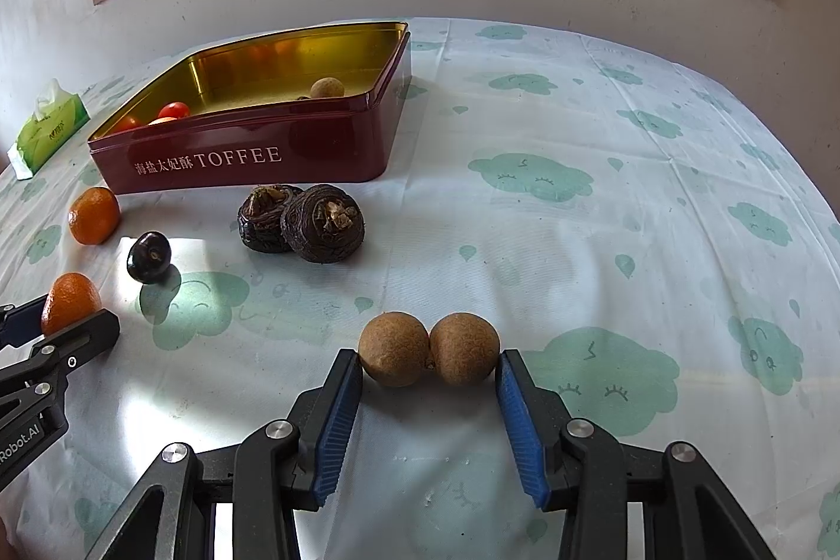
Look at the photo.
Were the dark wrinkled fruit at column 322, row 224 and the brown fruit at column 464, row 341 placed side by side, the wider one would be the dark wrinkled fruit.
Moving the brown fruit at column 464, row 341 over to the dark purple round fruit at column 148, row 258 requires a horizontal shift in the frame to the left.
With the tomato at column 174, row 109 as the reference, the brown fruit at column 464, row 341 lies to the right in the picture.
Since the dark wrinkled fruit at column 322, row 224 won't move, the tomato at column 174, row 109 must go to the right in the image to meet it.
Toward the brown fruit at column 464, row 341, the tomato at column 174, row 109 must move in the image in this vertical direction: down.
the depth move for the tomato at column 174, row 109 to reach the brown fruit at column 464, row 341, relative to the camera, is closer
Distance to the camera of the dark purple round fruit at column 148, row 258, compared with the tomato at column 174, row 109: closer.
